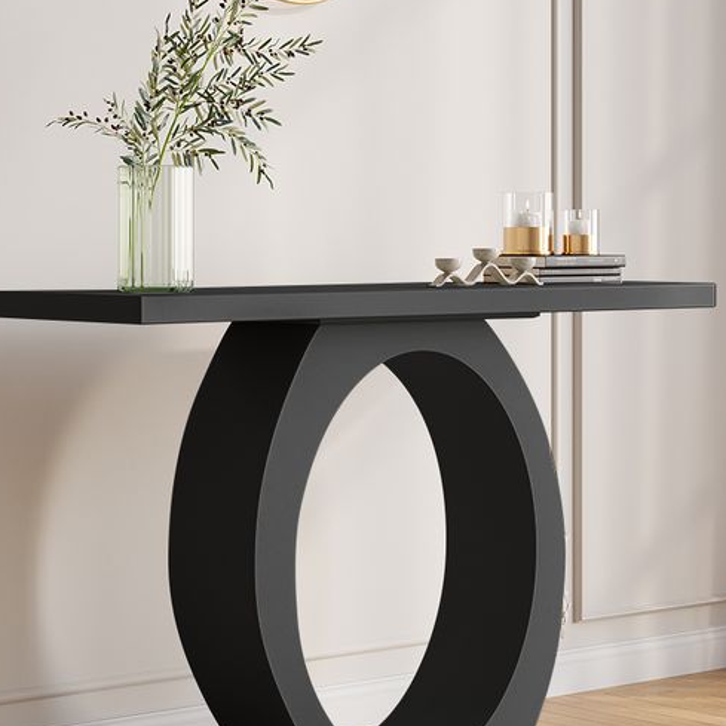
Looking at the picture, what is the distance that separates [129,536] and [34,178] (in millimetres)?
777

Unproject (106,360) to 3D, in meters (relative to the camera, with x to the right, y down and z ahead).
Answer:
(-0.51, -0.01, 6.45)

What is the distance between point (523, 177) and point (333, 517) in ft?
3.51

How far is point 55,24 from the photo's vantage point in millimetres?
6287

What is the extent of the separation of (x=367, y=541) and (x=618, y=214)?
1.28 meters

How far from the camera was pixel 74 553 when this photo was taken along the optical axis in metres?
6.37

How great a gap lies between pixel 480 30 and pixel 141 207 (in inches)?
78.7

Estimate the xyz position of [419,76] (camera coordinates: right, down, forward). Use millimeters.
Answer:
(128, -648, 7298)

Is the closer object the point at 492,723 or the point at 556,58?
the point at 492,723

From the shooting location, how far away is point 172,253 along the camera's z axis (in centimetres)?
567

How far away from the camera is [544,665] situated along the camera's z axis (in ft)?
20.5

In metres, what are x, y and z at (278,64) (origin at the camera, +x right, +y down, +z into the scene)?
(-0.18, -0.62, 6.68)

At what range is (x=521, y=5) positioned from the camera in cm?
765

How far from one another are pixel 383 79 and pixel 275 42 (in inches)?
15.8

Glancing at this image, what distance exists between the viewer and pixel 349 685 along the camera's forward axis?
7.11m

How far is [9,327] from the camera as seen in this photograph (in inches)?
245

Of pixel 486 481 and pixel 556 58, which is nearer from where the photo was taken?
pixel 486 481

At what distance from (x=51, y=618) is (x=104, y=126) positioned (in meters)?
0.97

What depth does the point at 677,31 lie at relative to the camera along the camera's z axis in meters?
8.21

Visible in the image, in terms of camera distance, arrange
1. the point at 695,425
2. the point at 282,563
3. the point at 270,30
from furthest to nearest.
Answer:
the point at 695,425 > the point at 270,30 > the point at 282,563

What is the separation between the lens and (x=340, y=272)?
7083 mm

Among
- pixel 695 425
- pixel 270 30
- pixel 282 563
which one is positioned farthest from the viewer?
pixel 695 425

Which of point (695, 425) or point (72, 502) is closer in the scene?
point (72, 502)
